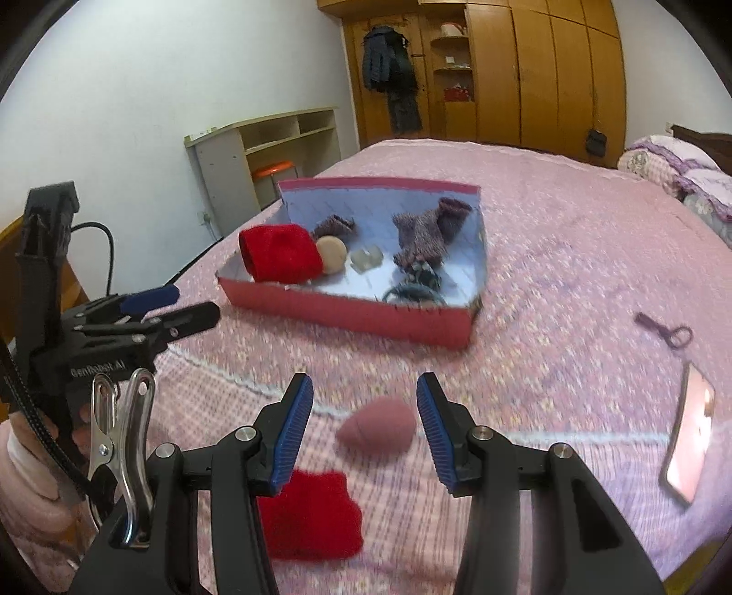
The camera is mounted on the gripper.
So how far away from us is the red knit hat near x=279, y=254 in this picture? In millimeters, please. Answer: 276 millimeters.
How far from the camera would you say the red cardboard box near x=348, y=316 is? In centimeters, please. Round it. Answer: 25 centimeters.
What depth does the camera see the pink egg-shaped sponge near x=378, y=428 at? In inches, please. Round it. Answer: 7 inches.
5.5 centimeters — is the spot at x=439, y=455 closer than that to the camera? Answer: No.
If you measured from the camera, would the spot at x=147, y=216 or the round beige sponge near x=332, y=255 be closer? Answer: The round beige sponge near x=332, y=255.
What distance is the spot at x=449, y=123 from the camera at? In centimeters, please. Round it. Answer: 235 centimeters.
